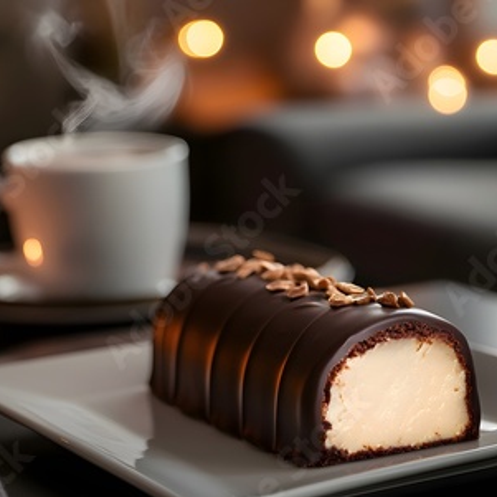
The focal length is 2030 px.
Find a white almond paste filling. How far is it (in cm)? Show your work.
Position in the image: (397, 397)
Edges: (326, 420), (464, 375)
Apparent size = √((464 - 326)² + (420 - 375)²) = 145 px
Real size ≈ 5.1 cm
Distance from the camera = focal length · real size / apparent size = 2030 · 5.1 / 145 = 71.4 cm
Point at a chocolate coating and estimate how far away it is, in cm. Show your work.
Position in the image: (276, 359)
Edges: (154, 352), (474, 375)
Apparent size = √((474 - 154)² + (375 - 352)²) = 321 px
Real size ≈ 11.5 cm
Distance from the camera = focal length · real size / apparent size = 2030 · 11.5 / 321 = 72.7 cm
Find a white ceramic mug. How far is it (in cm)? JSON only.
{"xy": [85, 213], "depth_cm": 95.1}
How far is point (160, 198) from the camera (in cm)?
96.2
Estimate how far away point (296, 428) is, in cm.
70.5
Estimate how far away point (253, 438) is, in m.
0.723
